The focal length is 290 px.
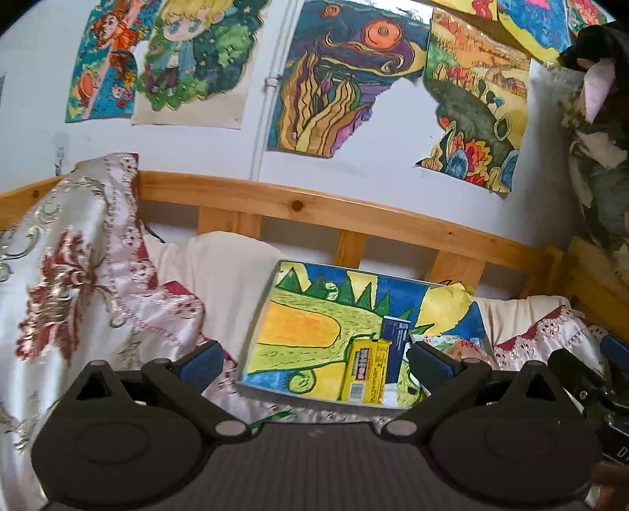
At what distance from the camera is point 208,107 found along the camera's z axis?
1.536 ft

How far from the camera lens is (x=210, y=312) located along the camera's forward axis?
1.257 ft

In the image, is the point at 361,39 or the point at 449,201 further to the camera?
the point at 449,201

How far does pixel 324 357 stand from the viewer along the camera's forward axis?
38.8 cm

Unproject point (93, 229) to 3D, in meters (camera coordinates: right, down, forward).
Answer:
(-0.277, -0.054, 0.281)

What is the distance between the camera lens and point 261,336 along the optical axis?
40.2 cm

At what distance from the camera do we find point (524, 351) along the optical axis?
0.37 m

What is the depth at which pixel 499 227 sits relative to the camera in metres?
0.56

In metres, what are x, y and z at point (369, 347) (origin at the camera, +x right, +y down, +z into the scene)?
(0.072, 0.101, 0.385)

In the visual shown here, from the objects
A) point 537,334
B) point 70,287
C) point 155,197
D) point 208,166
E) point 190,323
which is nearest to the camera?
point 70,287

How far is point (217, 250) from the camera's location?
451 mm

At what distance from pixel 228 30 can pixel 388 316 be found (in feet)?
2.04

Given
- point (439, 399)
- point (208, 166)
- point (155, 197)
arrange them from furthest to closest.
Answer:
point (208, 166) > point (155, 197) > point (439, 399)

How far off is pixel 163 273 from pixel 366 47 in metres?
0.54

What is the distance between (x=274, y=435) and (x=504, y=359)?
447 millimetres

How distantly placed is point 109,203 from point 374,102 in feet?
1.58

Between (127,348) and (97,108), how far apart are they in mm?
575

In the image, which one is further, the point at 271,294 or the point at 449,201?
the point at 449,201

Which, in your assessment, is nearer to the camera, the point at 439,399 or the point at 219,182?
the point at 439,399

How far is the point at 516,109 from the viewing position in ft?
1.46

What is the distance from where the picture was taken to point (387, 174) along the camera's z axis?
52.6 cm

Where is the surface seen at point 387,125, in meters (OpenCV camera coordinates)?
(0.134, -0.278, 0.489)

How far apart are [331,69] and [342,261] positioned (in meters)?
0.36
